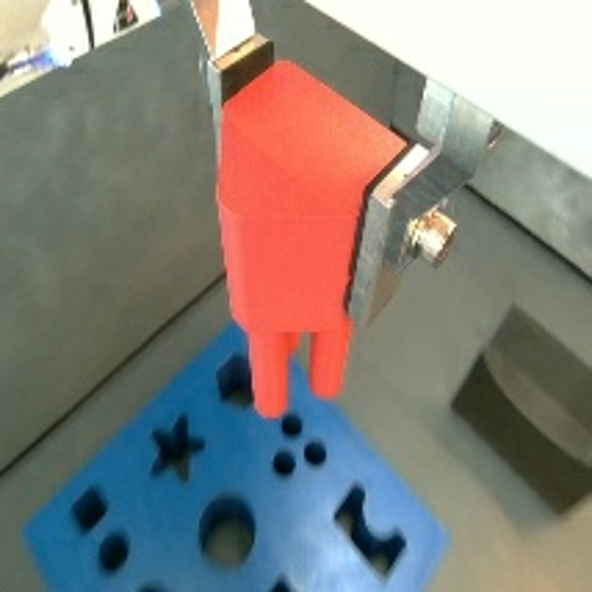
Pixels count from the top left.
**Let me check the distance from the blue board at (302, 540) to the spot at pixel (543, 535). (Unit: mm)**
Around 222 mm

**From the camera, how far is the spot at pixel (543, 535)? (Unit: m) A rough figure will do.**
Around 0.38 m

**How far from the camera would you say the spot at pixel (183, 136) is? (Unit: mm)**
Around 438 mm

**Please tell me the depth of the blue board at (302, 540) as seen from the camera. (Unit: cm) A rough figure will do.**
Around 31 cm

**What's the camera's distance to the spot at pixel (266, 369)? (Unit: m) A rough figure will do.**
Around 0.17 m

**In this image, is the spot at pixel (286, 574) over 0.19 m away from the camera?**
Yes

